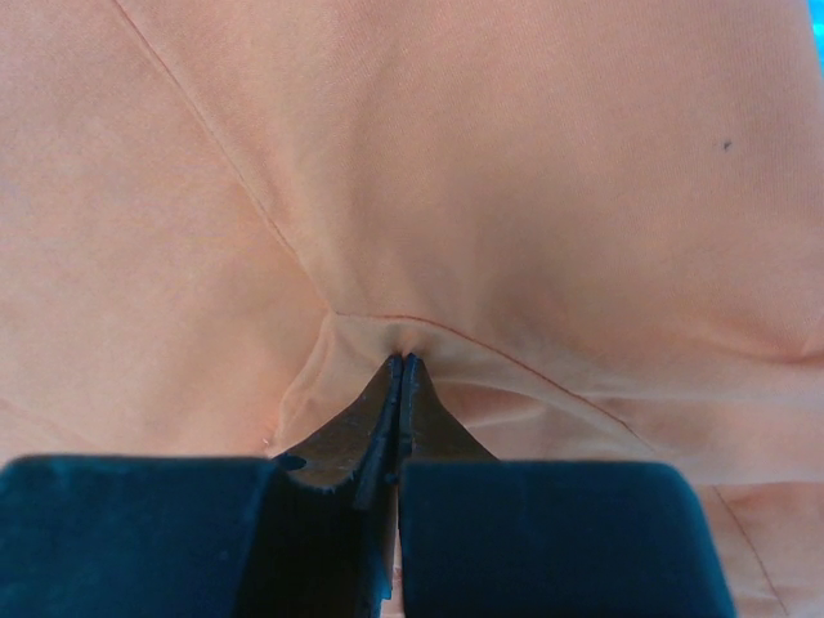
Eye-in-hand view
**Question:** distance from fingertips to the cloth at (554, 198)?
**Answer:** 0.064 m

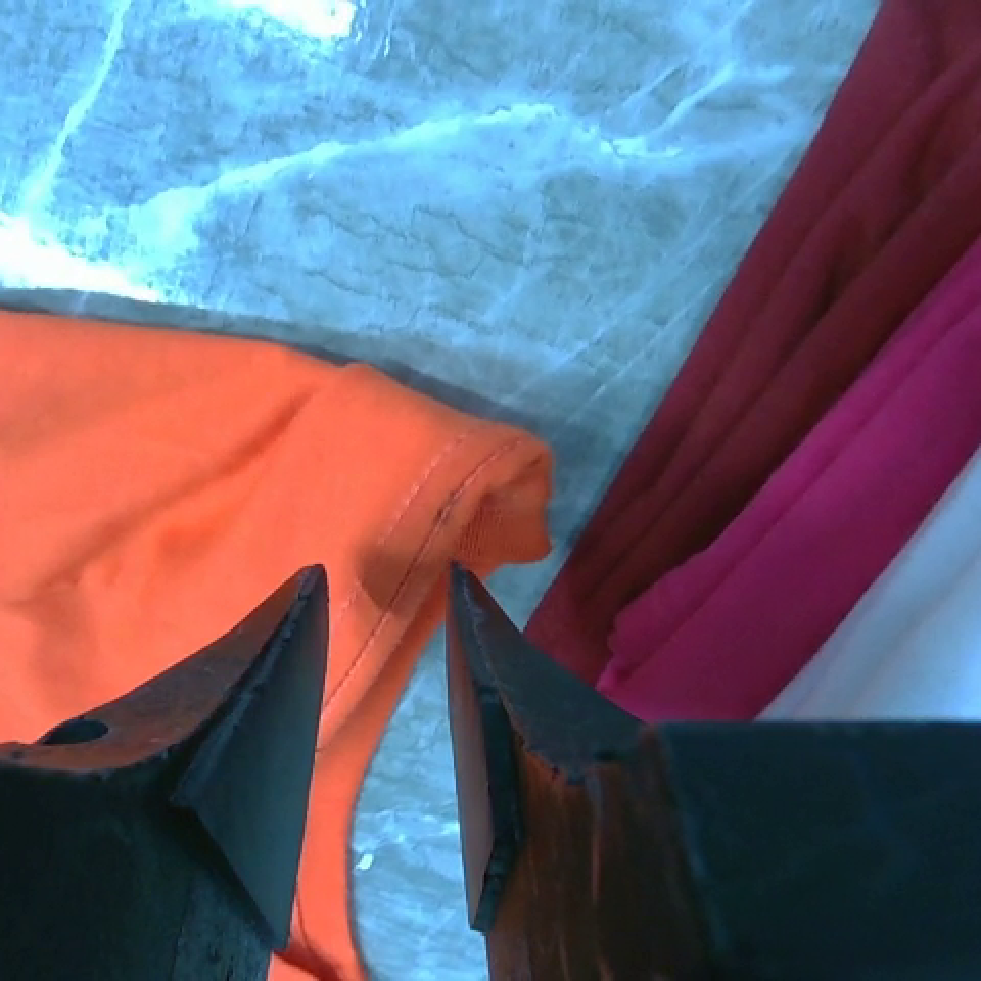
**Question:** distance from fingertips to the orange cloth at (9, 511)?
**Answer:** 0.097 m

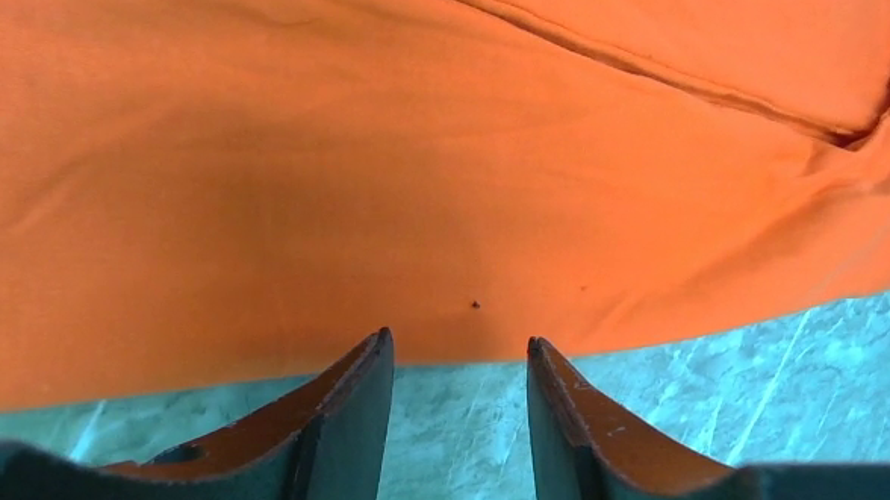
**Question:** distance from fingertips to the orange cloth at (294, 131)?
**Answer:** 0.067 m

